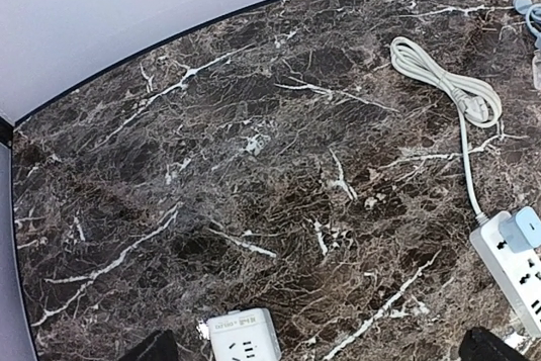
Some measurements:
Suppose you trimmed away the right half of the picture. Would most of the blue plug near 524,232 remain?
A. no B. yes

A.

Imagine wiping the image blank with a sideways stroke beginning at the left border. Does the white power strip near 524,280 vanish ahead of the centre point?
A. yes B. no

B.

